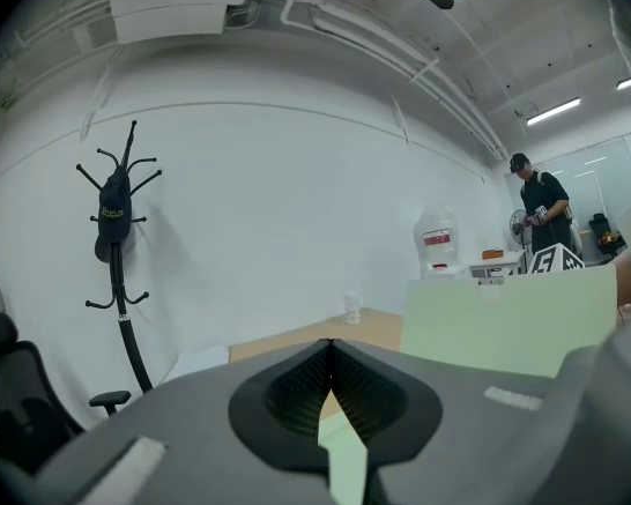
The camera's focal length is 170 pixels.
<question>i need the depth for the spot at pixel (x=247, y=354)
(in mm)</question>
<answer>598</answer>
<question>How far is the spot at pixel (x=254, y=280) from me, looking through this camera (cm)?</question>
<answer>78.3</answer>
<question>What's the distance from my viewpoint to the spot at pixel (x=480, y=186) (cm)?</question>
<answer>208.6</answer>
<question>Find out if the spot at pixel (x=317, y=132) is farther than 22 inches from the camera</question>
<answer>yep</answer>
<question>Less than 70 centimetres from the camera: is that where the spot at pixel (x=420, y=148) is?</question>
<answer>nope</answer>
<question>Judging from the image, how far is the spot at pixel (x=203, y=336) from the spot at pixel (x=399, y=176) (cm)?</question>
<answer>164.2</answer>
